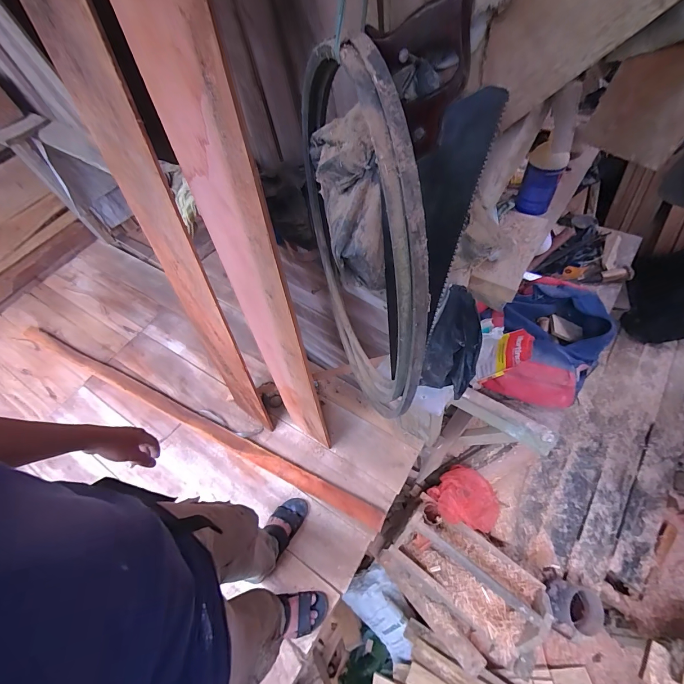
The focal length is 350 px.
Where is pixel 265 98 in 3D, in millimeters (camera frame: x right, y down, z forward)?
(-147, -466, 675)

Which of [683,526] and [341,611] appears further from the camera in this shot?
[341,611]

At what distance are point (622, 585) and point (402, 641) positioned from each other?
1.01 m

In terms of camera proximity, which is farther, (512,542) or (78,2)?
(512,542)

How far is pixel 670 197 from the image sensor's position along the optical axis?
44.4 centimetres

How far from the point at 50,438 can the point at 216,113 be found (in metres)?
0.51

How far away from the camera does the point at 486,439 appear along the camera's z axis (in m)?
1.24

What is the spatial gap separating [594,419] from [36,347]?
2795 mm

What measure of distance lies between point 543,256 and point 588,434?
37.32 inches

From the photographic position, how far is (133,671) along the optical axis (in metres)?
0.27

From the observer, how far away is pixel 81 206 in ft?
6.67

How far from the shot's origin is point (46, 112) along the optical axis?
54.24 inches

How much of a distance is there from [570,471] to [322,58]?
6.001 ft

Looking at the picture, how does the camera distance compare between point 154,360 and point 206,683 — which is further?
point 154,360

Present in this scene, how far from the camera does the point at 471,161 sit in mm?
340

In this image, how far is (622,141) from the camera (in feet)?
1.16

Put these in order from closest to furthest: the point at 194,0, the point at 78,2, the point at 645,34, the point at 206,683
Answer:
the point at 645,34 → the point at 194,0 → the point at 206,683 → the point at 78,2

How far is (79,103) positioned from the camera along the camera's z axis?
0.62 m

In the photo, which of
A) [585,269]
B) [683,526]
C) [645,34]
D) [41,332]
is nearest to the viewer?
[645,34]

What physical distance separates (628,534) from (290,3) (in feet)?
6.64

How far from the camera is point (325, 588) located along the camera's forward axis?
1.12 meters

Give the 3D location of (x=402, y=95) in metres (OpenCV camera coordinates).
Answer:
(0.058, -0.236, 0.338)

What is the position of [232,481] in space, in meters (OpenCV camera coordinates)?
(-0.422, 0.537, 1.354)
